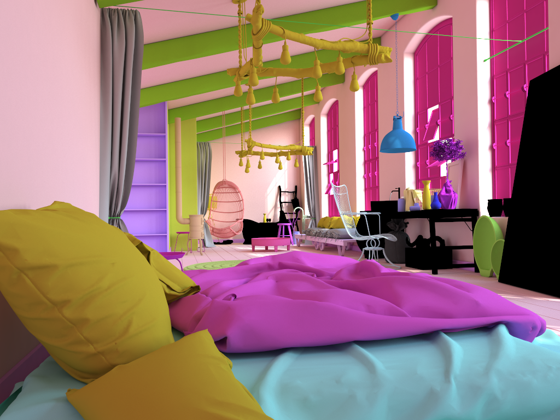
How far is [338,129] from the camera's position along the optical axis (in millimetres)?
12261

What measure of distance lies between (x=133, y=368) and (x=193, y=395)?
9.4 inches

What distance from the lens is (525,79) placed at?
5.66 m

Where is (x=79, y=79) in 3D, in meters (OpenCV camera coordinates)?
(-1.47, -1.00, 3.57)

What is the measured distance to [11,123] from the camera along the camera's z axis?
6.84ft

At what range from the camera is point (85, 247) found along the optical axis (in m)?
1.55

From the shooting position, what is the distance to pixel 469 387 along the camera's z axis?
1.61 metres

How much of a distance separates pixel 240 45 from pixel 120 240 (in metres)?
4.40

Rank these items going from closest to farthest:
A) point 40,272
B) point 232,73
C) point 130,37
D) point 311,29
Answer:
1. point 40,272
2. point 130,37
3. point 232,73
4. point 311,29

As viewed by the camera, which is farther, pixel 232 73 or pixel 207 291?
pixel 232 73

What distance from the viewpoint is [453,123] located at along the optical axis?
7171mm

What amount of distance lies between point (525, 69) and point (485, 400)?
5.19 metres

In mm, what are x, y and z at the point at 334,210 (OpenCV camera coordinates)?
(1432, -125, 12637)

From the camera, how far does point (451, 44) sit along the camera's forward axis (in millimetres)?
7195

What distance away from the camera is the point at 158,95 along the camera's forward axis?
27.2ft

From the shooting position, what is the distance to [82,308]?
57.7 inches

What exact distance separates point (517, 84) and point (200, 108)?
21.4 feet

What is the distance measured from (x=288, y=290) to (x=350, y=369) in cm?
73

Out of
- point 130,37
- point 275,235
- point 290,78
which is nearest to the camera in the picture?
point 130,37

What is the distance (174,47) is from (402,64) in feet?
13.1

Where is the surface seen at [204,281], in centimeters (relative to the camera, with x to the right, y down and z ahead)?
(-41, 36, 263)

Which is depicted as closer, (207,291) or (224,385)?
(224,385)

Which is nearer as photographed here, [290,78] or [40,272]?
[40,272]
